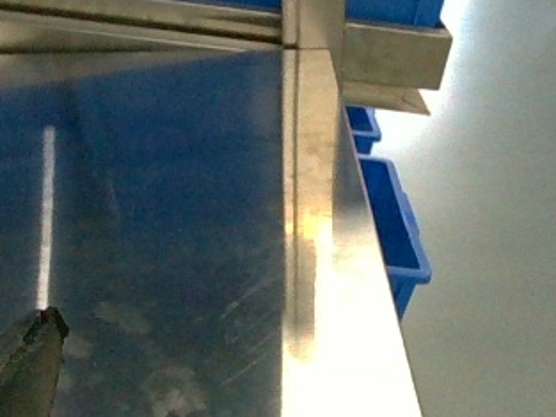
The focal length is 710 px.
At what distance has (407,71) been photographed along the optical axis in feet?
2.704

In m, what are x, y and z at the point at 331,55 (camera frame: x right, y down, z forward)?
(0.056, -0.163, 0.752)

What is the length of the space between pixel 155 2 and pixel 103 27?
0.203 ft

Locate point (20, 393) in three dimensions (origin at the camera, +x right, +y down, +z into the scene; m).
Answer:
(-0.033, 0.023, 0.092)

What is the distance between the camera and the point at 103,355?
15.10 inches

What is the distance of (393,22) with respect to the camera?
0.821m

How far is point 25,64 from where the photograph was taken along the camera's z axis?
0.719 meters

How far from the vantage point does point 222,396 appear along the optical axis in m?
0.360

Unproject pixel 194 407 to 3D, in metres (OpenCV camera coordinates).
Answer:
(-0.041, 0.097, 0.354)

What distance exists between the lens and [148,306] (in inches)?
16.40

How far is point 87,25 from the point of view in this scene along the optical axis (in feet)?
2.482

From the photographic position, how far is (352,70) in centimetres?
81.9

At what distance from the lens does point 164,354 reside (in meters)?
0.384
